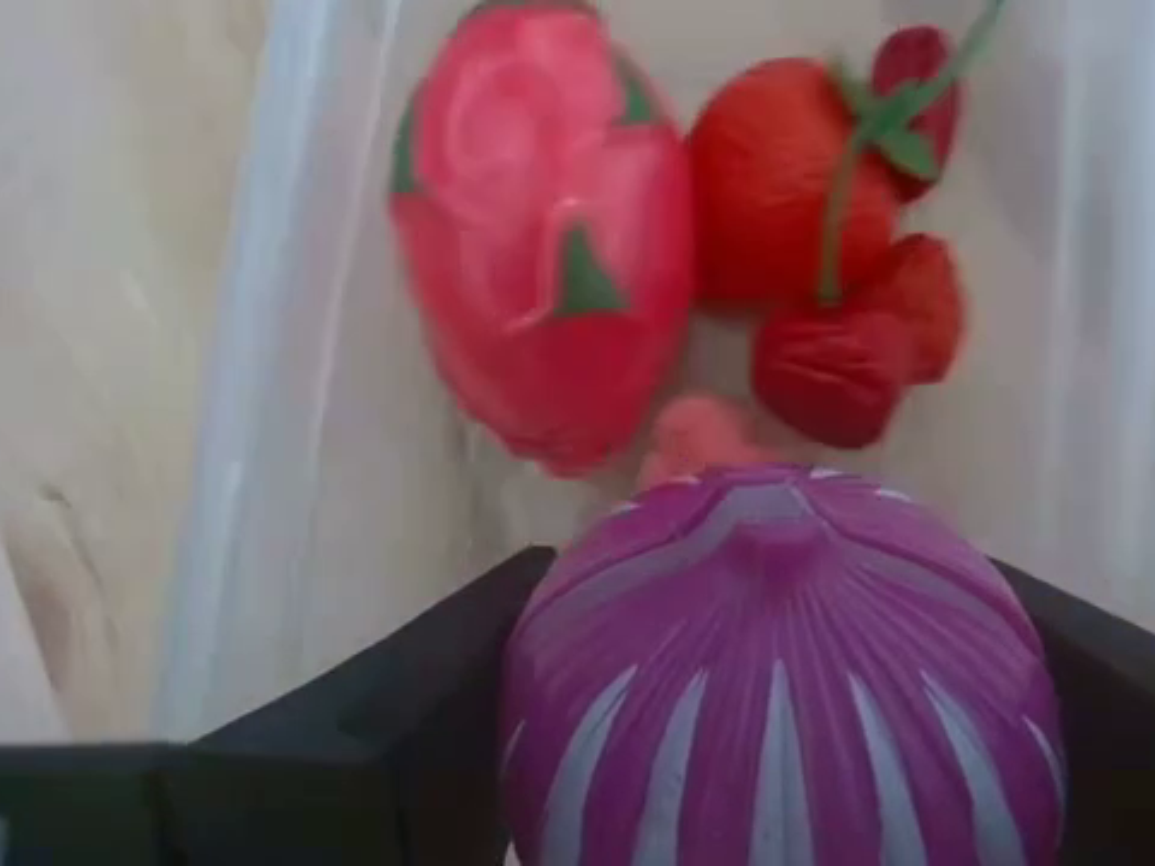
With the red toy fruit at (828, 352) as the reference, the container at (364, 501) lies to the left in the picture.
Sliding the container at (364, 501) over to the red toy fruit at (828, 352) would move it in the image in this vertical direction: up.
